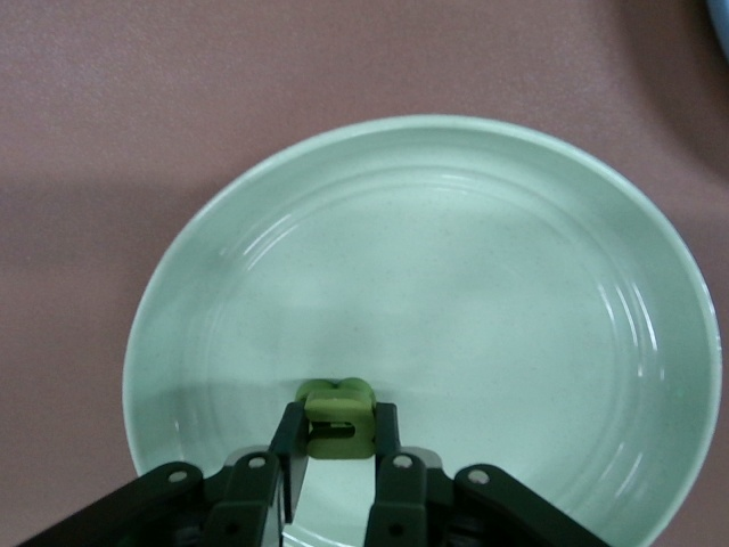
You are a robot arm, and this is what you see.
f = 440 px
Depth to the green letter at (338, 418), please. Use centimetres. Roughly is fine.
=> That's 15 centimetres.
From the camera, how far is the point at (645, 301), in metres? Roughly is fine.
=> Close to 0.15 metres.
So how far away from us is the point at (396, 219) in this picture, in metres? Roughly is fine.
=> That's 0.15 metres.
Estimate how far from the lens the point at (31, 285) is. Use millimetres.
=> Estimated at 160 millimetres.
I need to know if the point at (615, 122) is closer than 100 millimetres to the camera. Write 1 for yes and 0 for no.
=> 0
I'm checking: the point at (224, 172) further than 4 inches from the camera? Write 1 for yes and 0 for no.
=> 1
